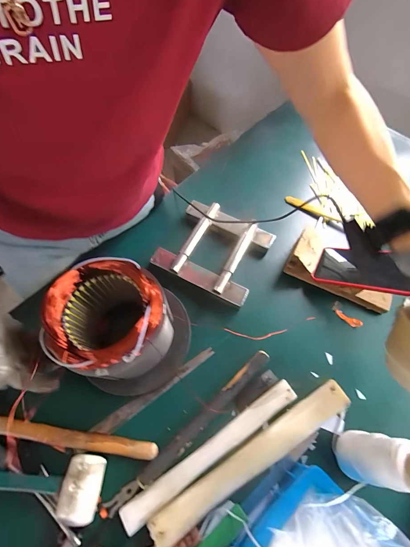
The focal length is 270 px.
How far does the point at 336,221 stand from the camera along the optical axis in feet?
1.97

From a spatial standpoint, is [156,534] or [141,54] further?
[156,534]

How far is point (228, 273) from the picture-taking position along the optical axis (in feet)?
1.65

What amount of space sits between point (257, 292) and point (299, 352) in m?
0.13

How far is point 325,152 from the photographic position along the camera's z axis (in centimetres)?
36.0

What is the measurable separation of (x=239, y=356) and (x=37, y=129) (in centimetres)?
42.0

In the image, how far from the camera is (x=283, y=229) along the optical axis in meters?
0.59

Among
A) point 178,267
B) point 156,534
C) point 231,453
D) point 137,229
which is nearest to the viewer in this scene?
point 156,534

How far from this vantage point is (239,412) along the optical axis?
44.1cm

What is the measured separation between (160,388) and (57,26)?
17.58 inches

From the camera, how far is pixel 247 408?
44.2 cm

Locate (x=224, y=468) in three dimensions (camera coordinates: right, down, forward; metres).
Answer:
(0.029, 0.292, 0.407)

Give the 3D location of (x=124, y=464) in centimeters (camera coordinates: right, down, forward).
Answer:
(-11.9, 28.2, 40.1)

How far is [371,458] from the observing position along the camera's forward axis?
336 mm

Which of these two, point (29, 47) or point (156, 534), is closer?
point (29, 47)

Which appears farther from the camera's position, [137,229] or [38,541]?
[137,229]

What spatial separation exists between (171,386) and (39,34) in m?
0.45

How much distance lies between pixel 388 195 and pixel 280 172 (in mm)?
370

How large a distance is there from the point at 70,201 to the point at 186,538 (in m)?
0.49

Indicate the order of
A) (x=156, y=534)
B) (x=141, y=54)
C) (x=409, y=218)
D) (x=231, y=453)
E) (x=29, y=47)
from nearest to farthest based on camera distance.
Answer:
(x=29, y=47), (x=141, y=54), (x=409, y=218), (x=156, y=534), (x=231, y=453)

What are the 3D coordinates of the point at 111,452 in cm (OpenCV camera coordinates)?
(-13.9, 26.7, 40.4)

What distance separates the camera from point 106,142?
260mm

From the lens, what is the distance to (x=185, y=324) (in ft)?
1.61
